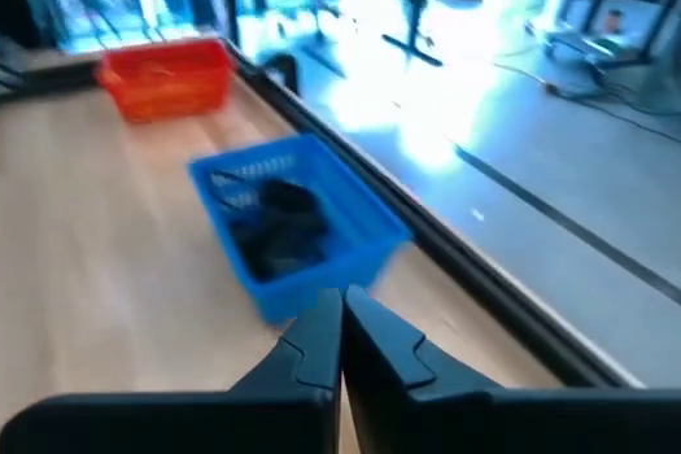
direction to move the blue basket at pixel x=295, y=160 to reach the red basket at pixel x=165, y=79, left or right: left
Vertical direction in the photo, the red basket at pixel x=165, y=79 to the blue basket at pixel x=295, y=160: down.
